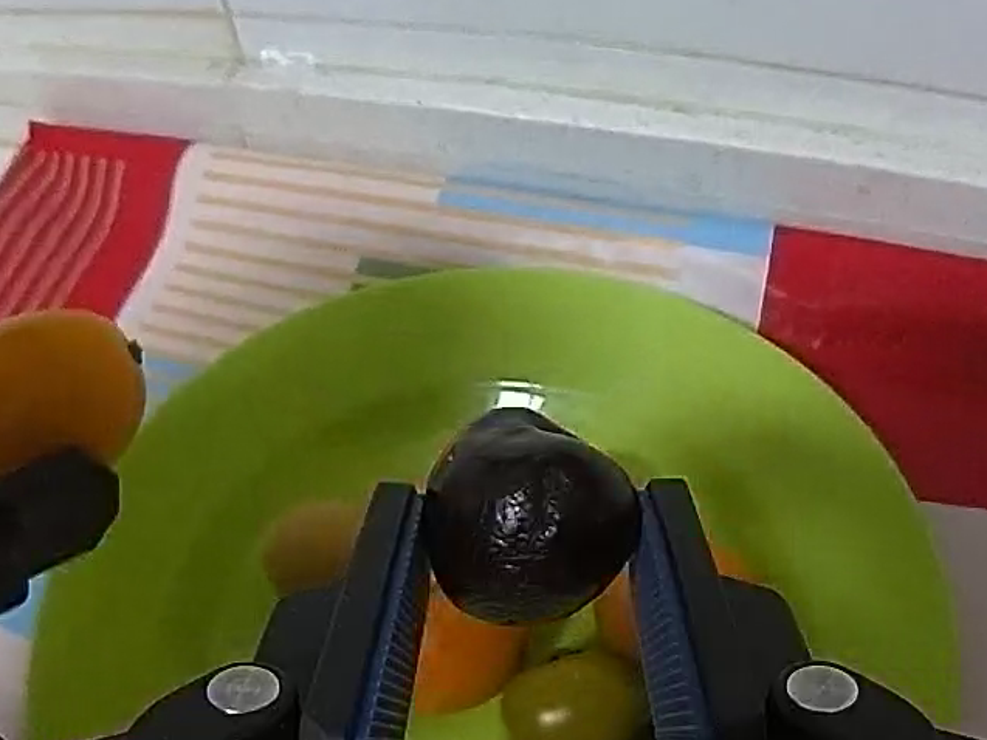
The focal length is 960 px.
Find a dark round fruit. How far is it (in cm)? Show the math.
Position in the image: (527, 525)
Edge pixels: (434, 470), (611, 579)
Apparent size = sqrt((611 - 434)^2 + (579 - 470)^2) = 208 px
Real size: about 2.4 cm
Depth = focal length * real size / apparent size = 960 * 2.4 / 208 = 11.1 cm
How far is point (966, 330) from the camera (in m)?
0.253
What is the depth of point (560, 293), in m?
0.263
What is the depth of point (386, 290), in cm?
26.7
